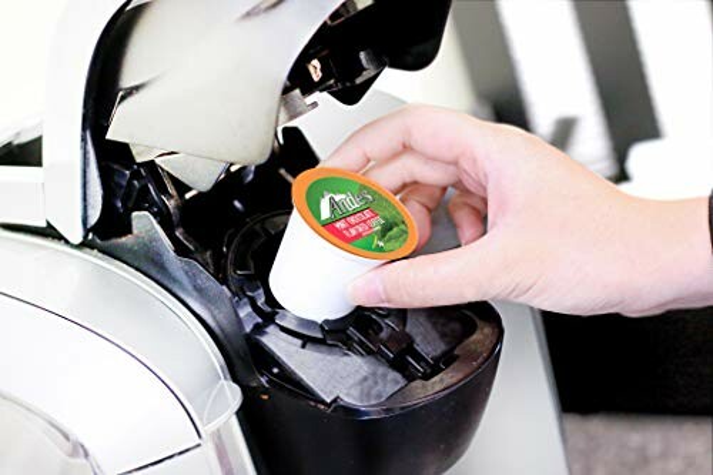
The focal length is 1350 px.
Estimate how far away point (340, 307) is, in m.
0.50
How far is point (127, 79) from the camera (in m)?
0.47
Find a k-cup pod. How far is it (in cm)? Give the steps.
Pixel: (337, 241)
Edges: (285, 308), (377, 184)
Span in pixels = sqrt((377 - 285)^2 + (308 - 184)^2) = 154 px
Actual span ≈ 5.6 cm
Distance from the camera = focal length * actual span / span in pixels = 1350 * 5.6 / 154 = 49.1 cm
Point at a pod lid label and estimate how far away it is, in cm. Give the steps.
Pixel: (354, 214)
Edges: (295, 181), (414, 246)
Span in pixels = sqrt((414 - 295)^2 + (246 - 181)^2) = 136 px
Actual span ≈ 5.0 cm
Distance from the camera = focal length * actual span / span in pixels = 1350 * 5.0 / 136 = 49.6 cm
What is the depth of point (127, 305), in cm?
48.3
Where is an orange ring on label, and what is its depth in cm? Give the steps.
Pixel: (334, 240)
Edges: (294, 181), (415, 247)
Span in pixels = sqrt((415 - 294)^2 + (247 - 181)^2) = 138 px
Actual span ≈ 5.0 cm
Distance from the camera = focal length * actual span / span in pixels = 1350 * 5.0 / 138 = 48.9 cm
